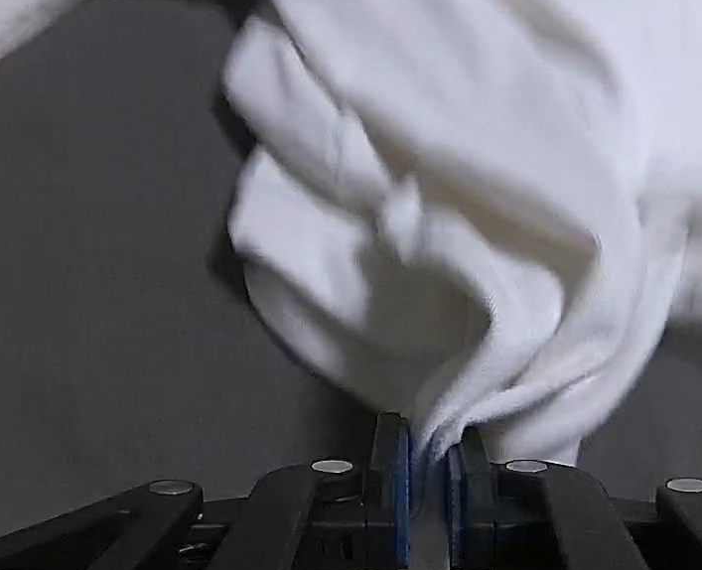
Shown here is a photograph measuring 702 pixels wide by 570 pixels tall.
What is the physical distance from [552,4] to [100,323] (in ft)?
0.632

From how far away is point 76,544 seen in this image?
0.275 ft

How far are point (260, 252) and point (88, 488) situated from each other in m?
0.082

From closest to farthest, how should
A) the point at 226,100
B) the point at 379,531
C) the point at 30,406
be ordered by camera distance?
the point at 379,531
the point at 30,406
the point at 226,100

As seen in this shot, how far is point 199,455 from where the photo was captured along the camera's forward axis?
0.193 meters

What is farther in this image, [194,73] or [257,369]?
[194,73]

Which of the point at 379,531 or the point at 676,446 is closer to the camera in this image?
the point at 379,531

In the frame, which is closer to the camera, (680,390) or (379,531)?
(379,531)

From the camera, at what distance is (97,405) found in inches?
7.79

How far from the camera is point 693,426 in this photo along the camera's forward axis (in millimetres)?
203

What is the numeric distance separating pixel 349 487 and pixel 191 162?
0.161 metres

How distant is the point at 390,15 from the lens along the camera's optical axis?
0.789 ft

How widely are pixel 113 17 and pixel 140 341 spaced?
14.4cm

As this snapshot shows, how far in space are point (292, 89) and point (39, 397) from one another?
0.122 m

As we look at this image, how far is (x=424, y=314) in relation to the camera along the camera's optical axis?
201mm

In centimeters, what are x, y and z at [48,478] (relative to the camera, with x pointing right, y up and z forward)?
(-8.2, -5.2, 18.7)

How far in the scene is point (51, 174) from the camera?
9.29 inches

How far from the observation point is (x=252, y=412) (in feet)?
0.658

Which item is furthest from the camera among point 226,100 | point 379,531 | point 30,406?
point 226,100

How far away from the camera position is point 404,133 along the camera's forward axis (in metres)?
0.215

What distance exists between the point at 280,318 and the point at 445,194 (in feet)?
0.191

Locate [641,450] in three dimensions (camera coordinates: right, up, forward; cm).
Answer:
(8.2, -4.8, 19.9)

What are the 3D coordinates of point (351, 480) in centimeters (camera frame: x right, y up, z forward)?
(0.0, -2.8, 10.7)
